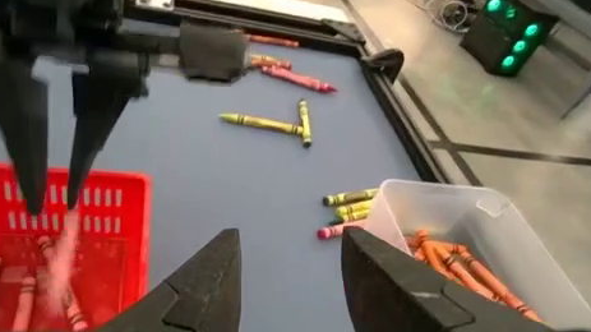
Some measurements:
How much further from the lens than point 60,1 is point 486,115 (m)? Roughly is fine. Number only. 2.6
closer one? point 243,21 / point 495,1 point 243,21
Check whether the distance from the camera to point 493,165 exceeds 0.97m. Yes
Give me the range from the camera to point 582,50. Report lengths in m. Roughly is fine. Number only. 3.4
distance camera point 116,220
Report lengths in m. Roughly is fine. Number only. 0.3
